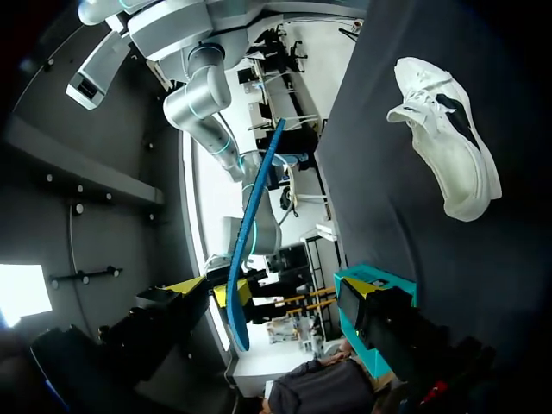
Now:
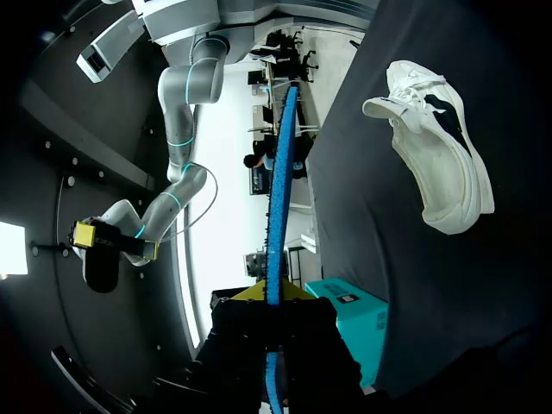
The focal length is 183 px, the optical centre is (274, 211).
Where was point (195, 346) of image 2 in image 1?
[226, 349]
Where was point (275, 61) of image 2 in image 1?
[263, 57]
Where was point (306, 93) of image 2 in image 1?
[299, 84]
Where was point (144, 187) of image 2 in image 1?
[153, 201]
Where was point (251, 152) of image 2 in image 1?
[255, 150]
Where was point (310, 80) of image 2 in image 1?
[301, 70]
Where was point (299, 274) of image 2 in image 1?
[319, 264]
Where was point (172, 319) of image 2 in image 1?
[199, 326]
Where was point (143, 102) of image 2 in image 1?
[138, 118]
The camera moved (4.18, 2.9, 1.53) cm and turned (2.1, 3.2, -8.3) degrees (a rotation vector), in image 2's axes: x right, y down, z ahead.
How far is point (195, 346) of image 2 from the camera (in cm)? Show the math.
Match in image 1: (226, 349)
Lens distortion: too large to triangulate
Depth ≈ 239.8 cm
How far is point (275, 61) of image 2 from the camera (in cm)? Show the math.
Match in image 1: (263, 57)
Lens distortion: too large to triangulate
Depth ≈ 239.7 cm
